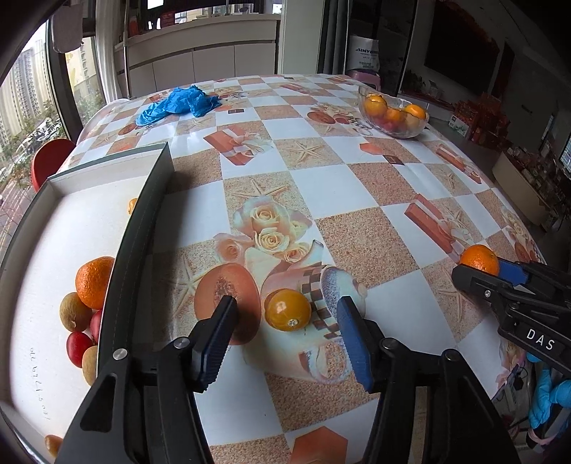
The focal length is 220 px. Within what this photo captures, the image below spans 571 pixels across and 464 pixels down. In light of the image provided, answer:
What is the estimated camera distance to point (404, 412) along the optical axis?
4.1 cm

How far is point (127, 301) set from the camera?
0.341 ft

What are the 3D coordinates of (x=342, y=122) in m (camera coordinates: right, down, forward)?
(0.083, -0.186, 0.294)

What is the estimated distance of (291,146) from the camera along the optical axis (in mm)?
232

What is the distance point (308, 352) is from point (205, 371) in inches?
2.50

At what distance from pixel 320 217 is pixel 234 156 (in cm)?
11.7

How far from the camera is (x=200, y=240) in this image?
150 mm

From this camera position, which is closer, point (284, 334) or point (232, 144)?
point (284, 334)

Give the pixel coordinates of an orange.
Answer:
(95,282)

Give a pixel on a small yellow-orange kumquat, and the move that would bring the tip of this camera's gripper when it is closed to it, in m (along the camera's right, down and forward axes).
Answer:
[287, 309], offset (0.000, -0.001, -0.021)

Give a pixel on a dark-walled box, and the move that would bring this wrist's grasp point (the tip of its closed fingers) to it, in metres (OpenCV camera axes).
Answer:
(143,221), offset (-0.104, -0.051, 0.003)

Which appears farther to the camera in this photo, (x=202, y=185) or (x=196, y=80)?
(x=196, y=80)

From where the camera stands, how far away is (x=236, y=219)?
0.162m

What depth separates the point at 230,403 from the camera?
90mm

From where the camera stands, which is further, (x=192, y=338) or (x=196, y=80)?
(x=196, y=80)

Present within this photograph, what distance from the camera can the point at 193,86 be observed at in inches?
12.69

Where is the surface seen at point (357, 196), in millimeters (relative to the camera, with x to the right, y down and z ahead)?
(62, -43, 188)

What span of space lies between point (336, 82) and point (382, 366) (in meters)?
0.646

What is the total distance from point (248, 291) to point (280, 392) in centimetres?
6.2

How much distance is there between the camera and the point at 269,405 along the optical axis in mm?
92
